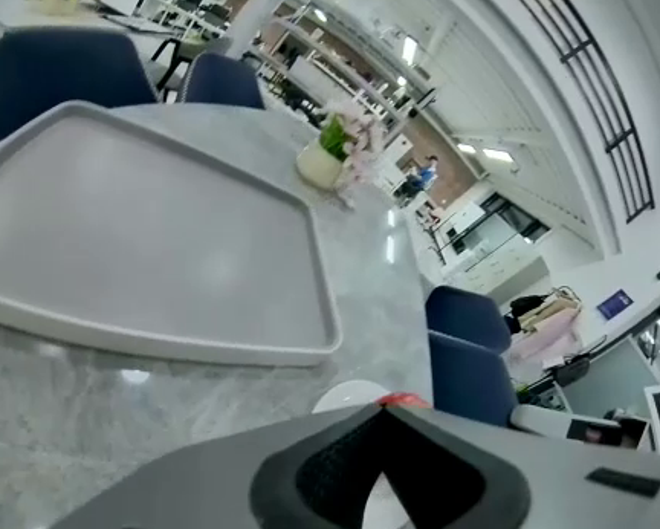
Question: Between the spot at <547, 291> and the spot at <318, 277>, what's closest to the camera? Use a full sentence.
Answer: For the spot at <547, 291> versus the spot at <318, 277>, closer to the camera is the spot at <318, 277>.

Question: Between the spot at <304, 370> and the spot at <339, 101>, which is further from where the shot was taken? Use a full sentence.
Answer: Of the spot at <339, 101> and the spot at <304, 370>, the more distant from the viewpoint is the spot at <339, 101>.

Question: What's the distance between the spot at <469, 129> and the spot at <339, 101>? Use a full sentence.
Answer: The spot at <339, 101> lies at a distance from the spot at <469, 129> of about 6.13m.

